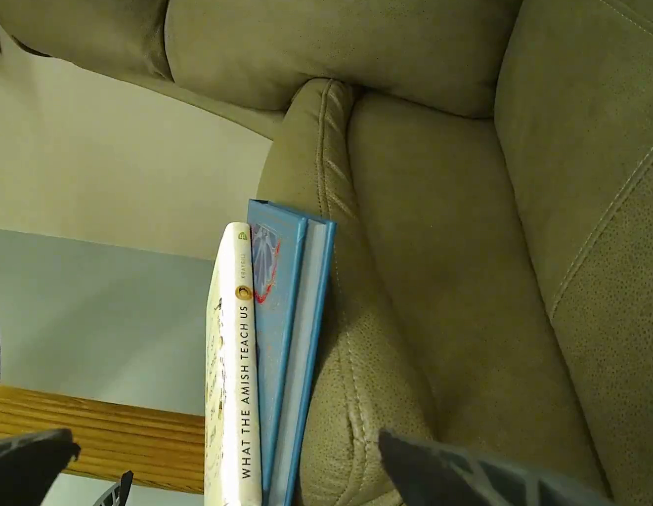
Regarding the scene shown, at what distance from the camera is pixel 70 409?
641 mm

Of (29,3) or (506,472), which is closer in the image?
(506,472)

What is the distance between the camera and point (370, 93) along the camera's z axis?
1.781 feet

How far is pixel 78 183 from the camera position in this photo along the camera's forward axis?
51.81 inches

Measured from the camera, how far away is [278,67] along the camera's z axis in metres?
0.518

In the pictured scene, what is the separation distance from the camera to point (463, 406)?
0.245m

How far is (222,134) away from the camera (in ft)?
4.082

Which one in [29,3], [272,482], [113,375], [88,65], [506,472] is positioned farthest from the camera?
[113,375]

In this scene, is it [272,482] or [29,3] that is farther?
[29,3]

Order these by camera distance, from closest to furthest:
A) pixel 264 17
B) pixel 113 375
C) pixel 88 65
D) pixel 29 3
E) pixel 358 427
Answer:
pixel 358 427, pixel 264 17, pixel 29 3, pixel 88 65, pixel 113 375

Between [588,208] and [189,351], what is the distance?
3.695 feet

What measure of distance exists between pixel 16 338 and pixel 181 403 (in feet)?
1.618

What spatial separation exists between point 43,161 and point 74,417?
3.007ft

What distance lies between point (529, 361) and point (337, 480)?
0.431 ft

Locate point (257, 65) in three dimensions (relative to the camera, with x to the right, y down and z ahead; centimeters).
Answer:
(-7.0, -20.4, 52.7)

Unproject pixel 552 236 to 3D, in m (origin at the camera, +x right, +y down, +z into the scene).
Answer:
(0.146, -0.012, 0.327)

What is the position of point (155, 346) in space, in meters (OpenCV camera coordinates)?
(-0.447, 0.245, 1.230)

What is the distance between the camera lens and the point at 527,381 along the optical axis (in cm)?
26.9

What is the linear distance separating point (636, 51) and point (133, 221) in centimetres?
138.0

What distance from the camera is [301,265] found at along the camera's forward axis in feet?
0.747

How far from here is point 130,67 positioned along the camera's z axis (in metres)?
0.625

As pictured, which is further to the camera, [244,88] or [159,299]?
[159,299]

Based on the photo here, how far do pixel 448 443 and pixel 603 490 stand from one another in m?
0.083
